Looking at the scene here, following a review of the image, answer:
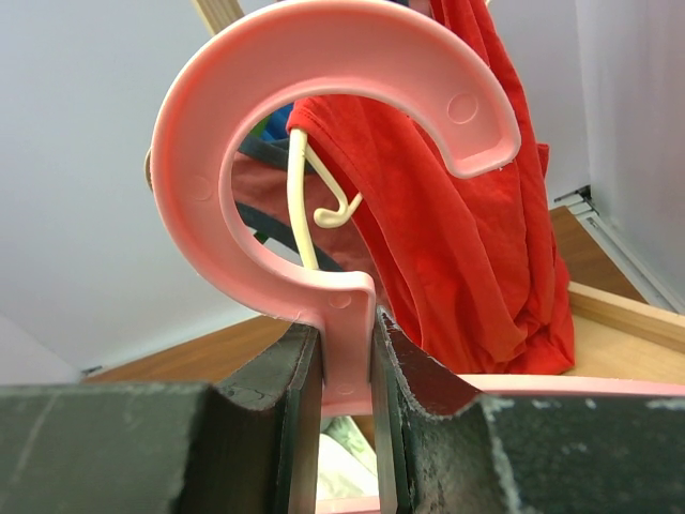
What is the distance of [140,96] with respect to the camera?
2.111 ft

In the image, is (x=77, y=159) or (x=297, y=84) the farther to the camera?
(x=77, y=159)

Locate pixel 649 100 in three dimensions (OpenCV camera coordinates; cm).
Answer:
(35.6, -19.5, 49.6)

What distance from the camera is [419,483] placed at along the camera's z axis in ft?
0.200

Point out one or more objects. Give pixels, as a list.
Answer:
- hanger (297,193)

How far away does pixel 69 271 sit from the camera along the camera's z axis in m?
0.837

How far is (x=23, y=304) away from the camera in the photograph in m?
0.884

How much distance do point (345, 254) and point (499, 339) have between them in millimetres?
177

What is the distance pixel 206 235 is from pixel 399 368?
5.2 centimetres

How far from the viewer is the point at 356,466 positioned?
0.538 m

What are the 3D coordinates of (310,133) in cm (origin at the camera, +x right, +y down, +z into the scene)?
(-2.3, -7.6, 24.6)

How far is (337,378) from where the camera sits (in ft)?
0.421

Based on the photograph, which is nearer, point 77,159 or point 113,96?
point 113,96

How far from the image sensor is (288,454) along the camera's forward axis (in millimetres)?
65

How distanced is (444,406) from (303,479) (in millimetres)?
54

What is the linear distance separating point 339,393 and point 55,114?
2.458ft

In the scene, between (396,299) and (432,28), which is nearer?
(432,28)

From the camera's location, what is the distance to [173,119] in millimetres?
78
